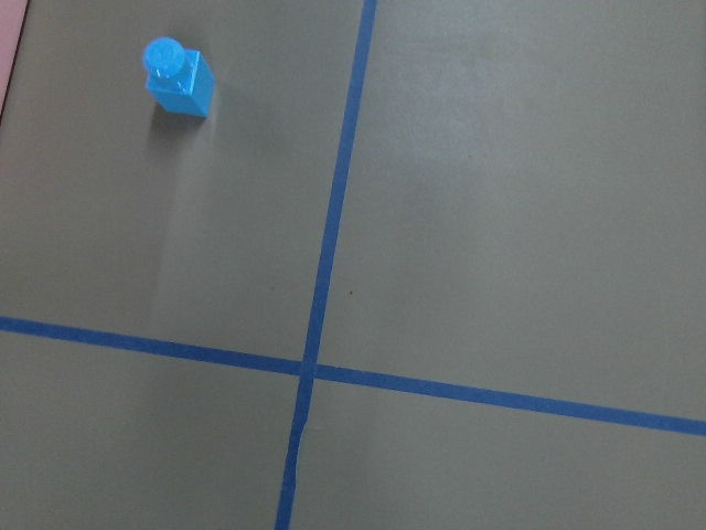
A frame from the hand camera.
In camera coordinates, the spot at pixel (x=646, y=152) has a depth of 15 in.
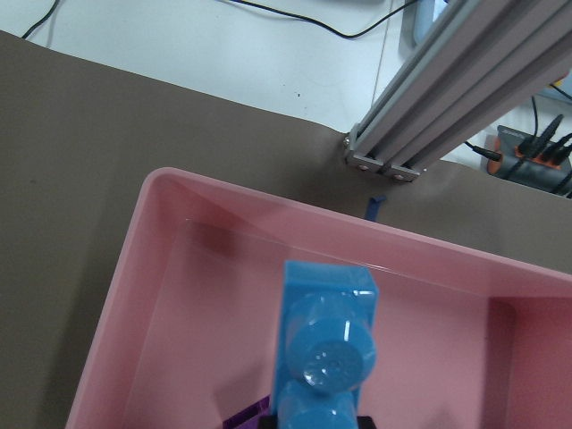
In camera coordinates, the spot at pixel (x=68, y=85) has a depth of 14 in.
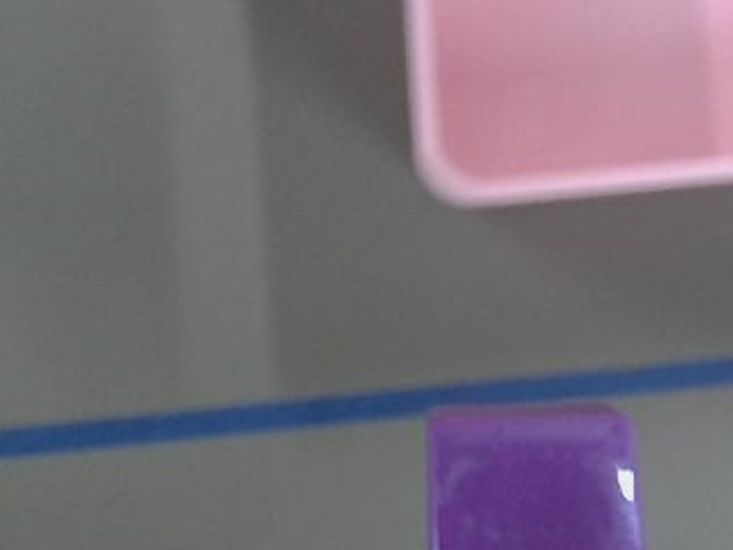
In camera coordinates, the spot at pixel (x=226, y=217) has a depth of 15 in.
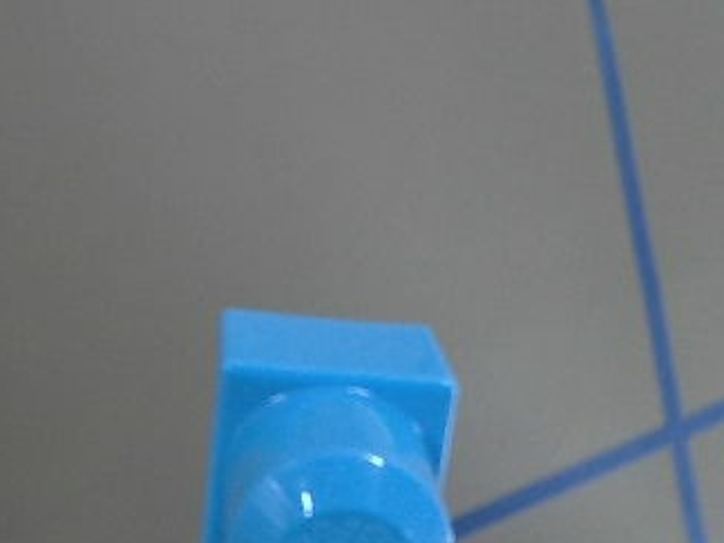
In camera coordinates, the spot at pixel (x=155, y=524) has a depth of 16 in.
